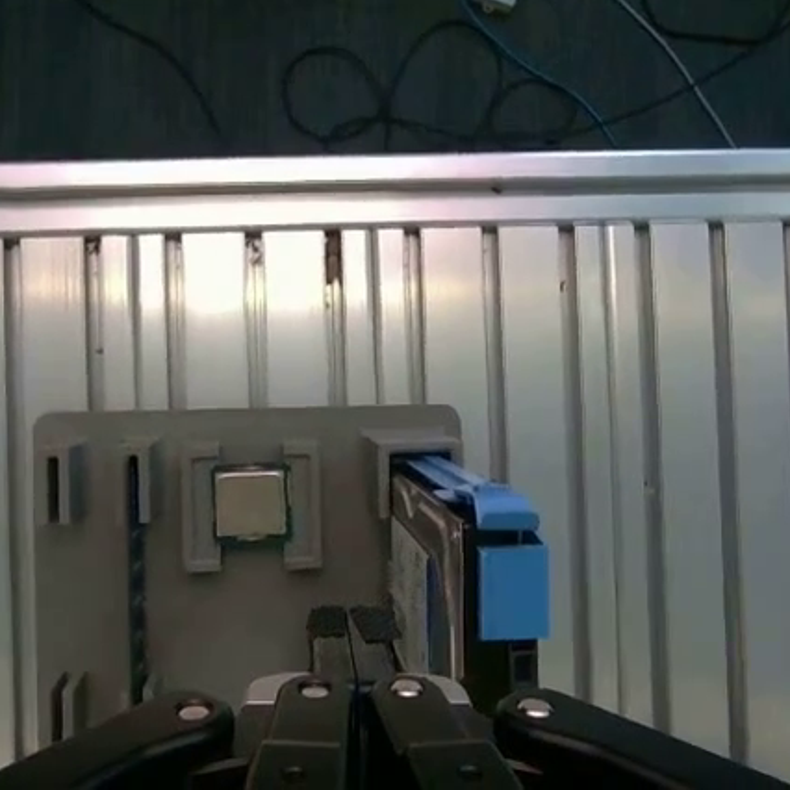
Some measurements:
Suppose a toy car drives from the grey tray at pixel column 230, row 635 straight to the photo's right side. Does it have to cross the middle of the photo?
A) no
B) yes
B) yes

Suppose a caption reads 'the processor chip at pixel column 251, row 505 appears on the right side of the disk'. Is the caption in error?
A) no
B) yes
B) yes

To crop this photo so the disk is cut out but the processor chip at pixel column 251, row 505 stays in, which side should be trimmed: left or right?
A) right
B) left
A) right

